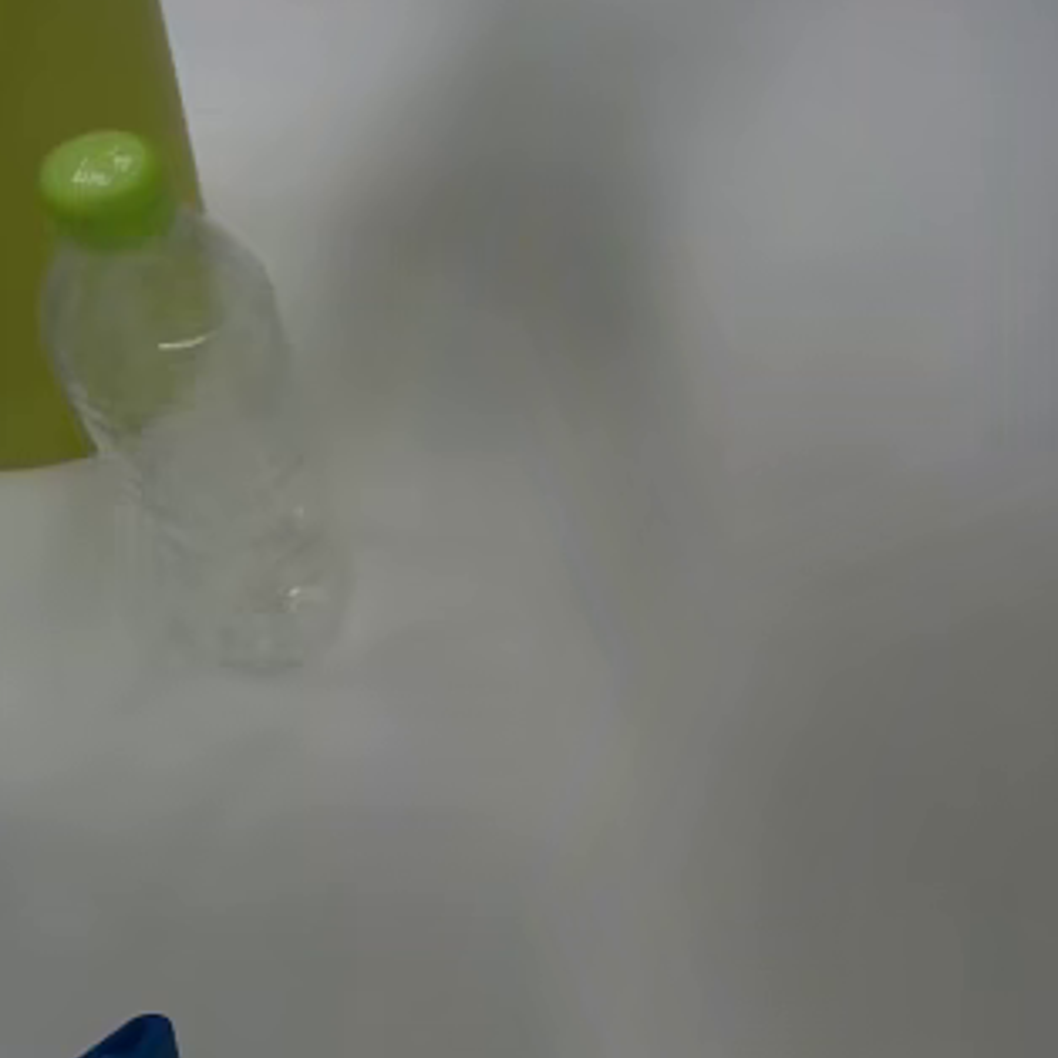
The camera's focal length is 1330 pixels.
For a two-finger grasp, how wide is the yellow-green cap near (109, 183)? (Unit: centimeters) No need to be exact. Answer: 3 cm.
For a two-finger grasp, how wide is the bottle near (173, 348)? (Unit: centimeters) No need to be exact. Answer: 6 cm.
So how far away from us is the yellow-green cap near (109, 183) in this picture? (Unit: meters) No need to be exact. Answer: 0.30 m.
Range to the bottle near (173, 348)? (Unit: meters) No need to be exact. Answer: 0.34 m.
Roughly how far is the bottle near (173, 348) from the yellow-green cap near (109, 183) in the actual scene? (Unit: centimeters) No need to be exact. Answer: 5 cm.
